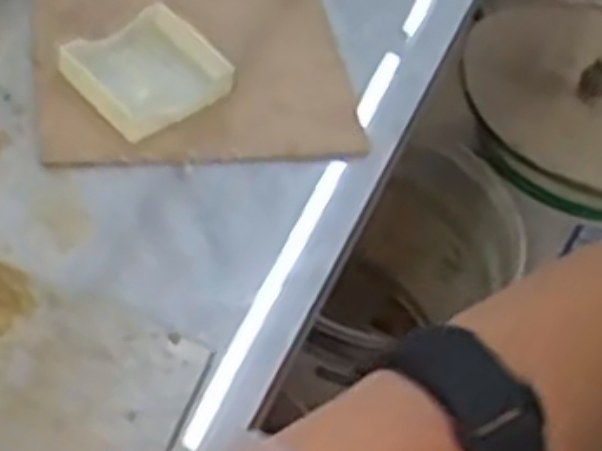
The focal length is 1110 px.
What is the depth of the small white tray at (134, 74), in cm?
62.4
